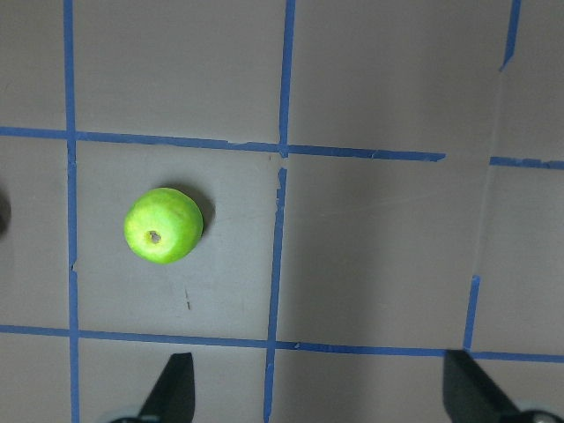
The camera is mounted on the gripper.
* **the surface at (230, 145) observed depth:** 460 mm
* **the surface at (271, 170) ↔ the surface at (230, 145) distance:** 54 mm
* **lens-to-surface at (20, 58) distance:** 442 mm
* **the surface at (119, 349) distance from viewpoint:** 500 mm
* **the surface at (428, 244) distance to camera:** 479 mm
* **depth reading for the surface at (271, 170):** 465 mm
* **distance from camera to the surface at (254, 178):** 466 mm
